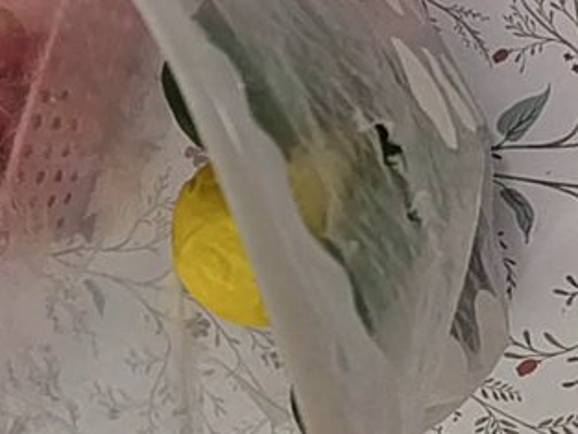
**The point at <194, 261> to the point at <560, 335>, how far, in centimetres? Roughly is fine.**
about 18 centimetres

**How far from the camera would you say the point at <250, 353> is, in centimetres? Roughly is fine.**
about 34 centimetres

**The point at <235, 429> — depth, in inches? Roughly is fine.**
about 14 inches

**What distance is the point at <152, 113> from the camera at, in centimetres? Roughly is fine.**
about 34 centimetres

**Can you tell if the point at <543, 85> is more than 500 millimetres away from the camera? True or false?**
false

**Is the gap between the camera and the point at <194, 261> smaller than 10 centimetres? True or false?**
false

